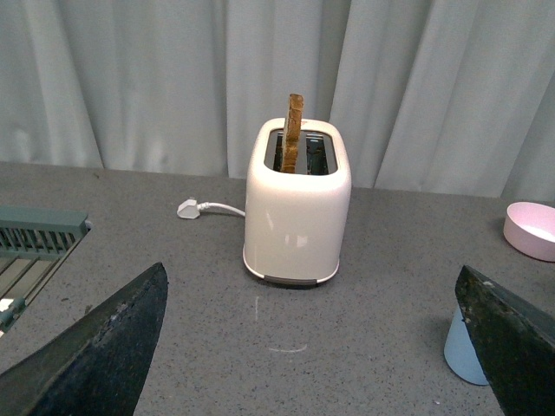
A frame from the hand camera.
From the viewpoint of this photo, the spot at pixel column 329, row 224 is 41.8 cm away.
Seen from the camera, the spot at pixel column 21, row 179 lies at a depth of 69.3 cm.
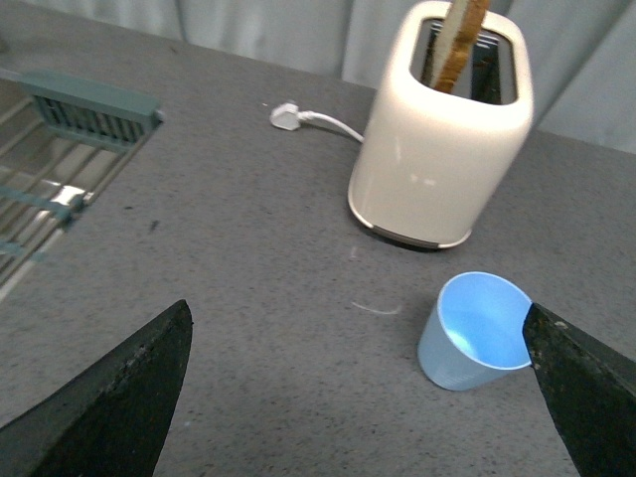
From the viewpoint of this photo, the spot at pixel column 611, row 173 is 54.9 cm away.
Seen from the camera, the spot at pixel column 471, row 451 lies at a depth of 30.7 cm.
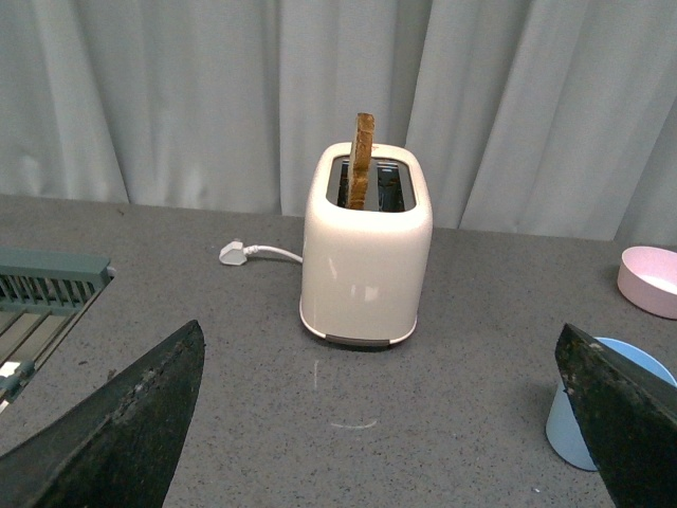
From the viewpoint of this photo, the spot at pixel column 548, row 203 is 68.9 cm away.
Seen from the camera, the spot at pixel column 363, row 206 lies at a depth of 41.4 cm.
